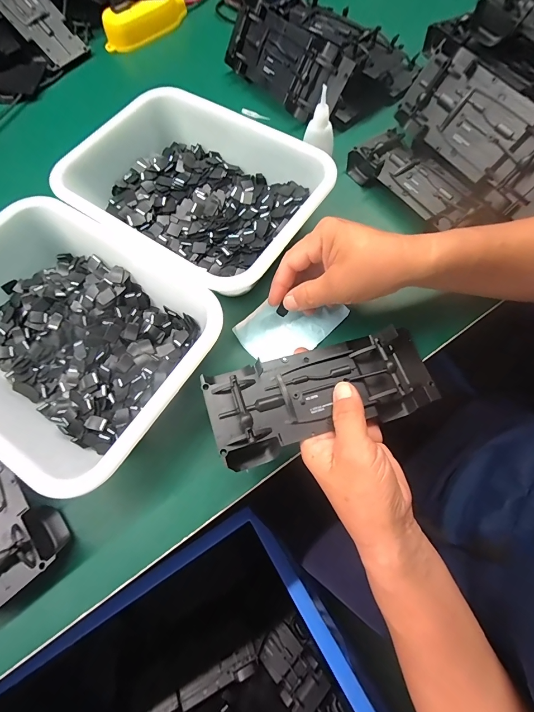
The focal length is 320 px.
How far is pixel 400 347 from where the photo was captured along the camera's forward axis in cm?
28.9

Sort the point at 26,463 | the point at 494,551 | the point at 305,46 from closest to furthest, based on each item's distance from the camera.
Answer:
the point at 26,463, the point at 494,551, the point at 305,46

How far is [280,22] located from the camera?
0.388 metres

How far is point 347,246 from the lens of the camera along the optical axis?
238 mm

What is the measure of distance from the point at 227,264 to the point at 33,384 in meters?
0.217

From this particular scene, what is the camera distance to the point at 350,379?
0.264 metres

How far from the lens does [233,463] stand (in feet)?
0.778

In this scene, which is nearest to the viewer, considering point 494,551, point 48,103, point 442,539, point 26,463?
point 26,463

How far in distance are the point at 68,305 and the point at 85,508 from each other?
18.6cm

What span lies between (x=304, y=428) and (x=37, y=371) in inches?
9.96

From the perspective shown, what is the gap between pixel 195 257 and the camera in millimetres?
338

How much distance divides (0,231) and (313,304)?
29.9cm

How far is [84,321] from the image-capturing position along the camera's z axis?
0.296m

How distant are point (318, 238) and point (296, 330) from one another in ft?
0.307

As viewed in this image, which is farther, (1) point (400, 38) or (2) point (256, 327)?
(1) point (400, 38)

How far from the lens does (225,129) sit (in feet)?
1.139

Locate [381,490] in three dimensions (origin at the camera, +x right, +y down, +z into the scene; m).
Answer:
(0.074, 0.087, 0.205)

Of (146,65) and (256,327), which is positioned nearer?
(256,327)

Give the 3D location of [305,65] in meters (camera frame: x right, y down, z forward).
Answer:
(0.046, -0.346, 0.378)

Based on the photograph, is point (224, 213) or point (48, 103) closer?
point (224, 213)

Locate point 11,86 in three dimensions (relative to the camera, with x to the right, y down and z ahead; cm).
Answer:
(-36.8, -38.7, 45.7)

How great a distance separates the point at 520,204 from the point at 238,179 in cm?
29.1

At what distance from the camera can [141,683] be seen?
1.613 ft
